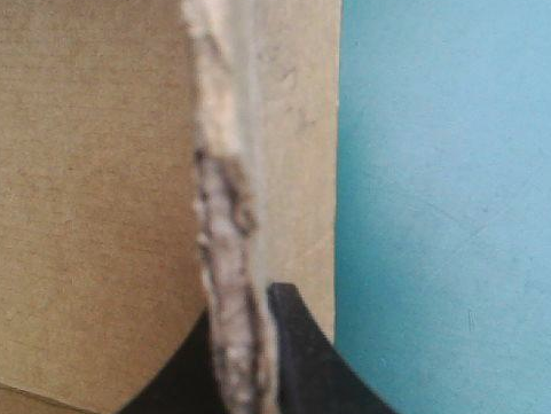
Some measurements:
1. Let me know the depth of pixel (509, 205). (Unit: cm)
30.2 cm
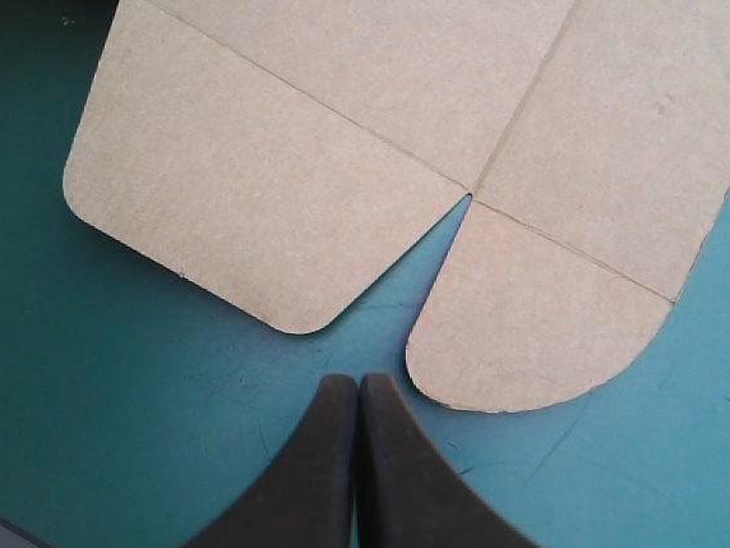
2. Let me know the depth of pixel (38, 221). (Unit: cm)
27.7 cm
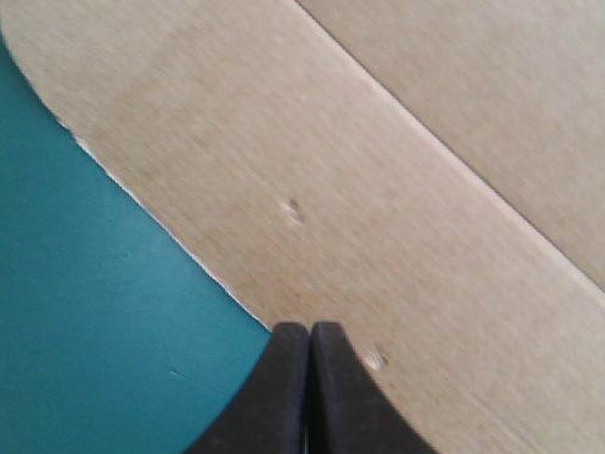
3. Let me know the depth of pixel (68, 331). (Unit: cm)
24.1 cm
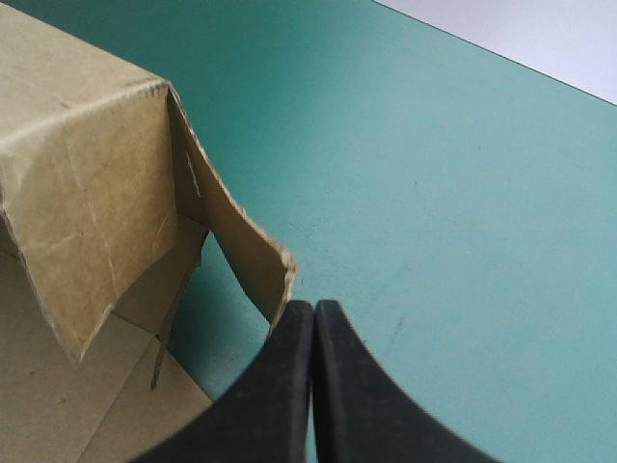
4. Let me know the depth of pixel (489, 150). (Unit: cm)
52.3 cm
